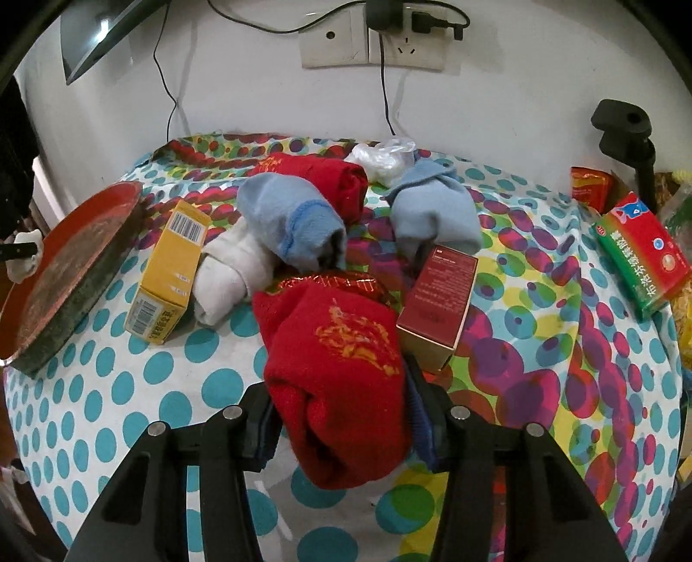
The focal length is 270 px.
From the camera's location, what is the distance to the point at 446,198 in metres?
0.14

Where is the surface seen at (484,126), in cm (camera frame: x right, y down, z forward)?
(16.4, -19.8, 23.8)

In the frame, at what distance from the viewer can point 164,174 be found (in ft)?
1.04

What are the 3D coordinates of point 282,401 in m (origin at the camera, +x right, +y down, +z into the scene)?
(-0.020, 0.034, 0.077)

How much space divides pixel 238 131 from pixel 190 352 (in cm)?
35.8

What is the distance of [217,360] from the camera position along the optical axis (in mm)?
135

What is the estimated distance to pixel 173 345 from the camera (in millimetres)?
142

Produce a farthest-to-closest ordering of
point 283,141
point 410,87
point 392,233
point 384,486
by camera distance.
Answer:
point 283,141 → point 410,87 → point 392,233 → point 384,486

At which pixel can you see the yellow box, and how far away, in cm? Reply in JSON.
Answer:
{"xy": [169, 268], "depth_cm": 12.4}

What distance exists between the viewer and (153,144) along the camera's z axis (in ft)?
1.25

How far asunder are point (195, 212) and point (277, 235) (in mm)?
89

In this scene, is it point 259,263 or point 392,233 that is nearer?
point 259,263

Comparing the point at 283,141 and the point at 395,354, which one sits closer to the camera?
the point at 395,354

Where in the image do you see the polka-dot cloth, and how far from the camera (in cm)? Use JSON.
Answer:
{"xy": [130, 389], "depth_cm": 12.1}

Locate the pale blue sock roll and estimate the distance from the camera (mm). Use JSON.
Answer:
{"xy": [294, 221], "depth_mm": 117}

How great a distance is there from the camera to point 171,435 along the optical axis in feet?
0.20

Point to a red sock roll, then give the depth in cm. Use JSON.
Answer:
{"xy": [337, 368], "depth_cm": 7.8}

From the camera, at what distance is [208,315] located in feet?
0.44

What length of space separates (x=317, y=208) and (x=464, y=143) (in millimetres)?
262

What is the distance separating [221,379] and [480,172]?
325 millimetres

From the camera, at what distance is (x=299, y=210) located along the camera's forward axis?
0.12 m

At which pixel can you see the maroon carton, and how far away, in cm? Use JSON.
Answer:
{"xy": [437, 298], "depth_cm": 11.8}
